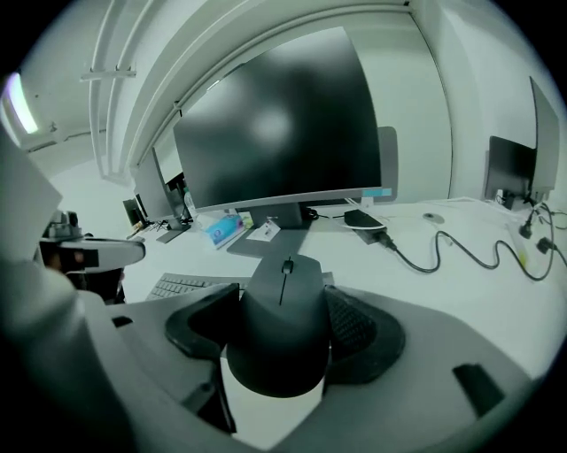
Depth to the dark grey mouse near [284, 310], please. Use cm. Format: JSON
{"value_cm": 7.2}
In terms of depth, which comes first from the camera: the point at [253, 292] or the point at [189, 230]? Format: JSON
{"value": "point at [253, 292]"}
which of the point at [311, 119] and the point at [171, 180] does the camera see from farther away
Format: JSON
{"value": "point at [171, 180]"}
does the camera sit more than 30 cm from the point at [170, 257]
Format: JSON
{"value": true}
